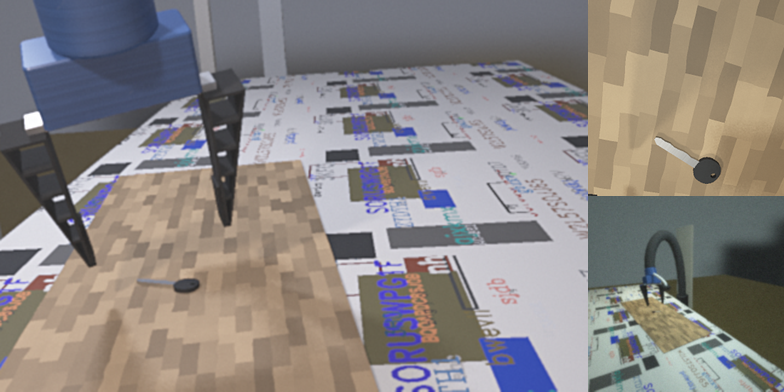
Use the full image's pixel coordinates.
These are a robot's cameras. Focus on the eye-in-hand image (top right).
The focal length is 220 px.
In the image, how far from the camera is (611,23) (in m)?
0.13

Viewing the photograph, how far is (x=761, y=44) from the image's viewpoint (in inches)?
5.40

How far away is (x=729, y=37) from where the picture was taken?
13.6cm

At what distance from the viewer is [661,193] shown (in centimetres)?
15.5

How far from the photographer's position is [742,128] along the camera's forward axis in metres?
0.15

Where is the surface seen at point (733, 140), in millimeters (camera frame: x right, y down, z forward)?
(33, 30, 148)

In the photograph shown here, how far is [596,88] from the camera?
0.14m

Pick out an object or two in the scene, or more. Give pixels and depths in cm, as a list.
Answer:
- key (698, 165): 14.7 cm

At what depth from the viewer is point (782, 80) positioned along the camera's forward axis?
0.14 m

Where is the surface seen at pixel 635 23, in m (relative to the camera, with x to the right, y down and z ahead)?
(-0.027, -0.040, 0.134)

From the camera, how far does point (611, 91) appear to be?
0.462ft
